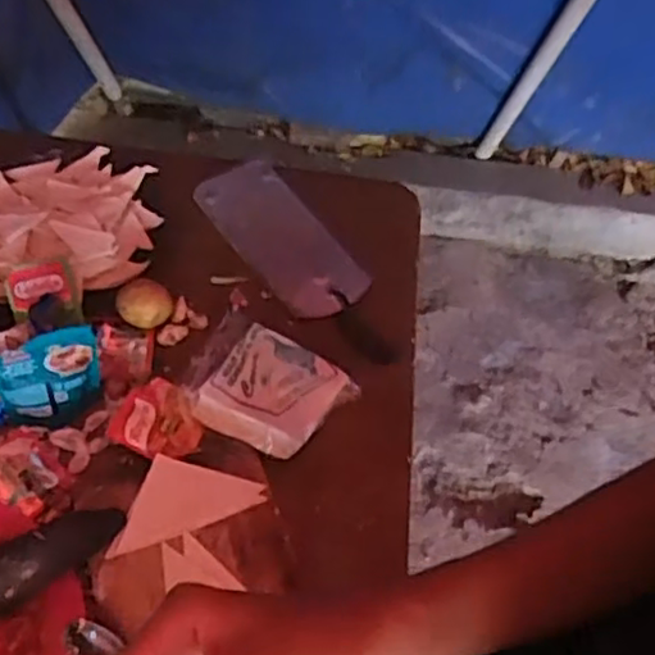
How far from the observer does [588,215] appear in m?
2.022

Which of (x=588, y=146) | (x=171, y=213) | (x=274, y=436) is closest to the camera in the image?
(x=274, y=436)

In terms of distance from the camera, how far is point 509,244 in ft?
6.835

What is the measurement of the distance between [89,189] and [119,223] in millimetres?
54

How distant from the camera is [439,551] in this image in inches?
62.07

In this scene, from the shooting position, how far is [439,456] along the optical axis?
5.468ft

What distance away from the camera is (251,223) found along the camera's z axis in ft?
3.072

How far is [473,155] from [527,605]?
1825 mm

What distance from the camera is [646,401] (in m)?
1.824

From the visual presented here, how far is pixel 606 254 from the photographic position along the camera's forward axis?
2.101 metres

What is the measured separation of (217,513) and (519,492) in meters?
1.074

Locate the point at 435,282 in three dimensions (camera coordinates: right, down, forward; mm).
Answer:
(262, -109, 2038)

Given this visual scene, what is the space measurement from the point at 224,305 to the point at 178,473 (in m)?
0.229

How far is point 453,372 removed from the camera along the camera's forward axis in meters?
1.799

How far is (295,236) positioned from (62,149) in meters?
0.297

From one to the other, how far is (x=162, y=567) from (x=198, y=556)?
31mm

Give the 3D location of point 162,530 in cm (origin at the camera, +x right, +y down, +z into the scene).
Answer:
(-14.2, 17.3, 68.4)

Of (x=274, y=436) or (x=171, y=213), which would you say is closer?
(x=274, y=436)

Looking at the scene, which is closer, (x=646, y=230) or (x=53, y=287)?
(x=53, y=287)

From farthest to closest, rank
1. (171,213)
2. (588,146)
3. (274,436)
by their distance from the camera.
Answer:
(588,146), (171,213), (274,436)

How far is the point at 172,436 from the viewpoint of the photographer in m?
0.748

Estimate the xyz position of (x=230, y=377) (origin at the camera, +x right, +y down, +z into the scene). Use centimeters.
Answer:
(-9.4, 4.8, 76.8)
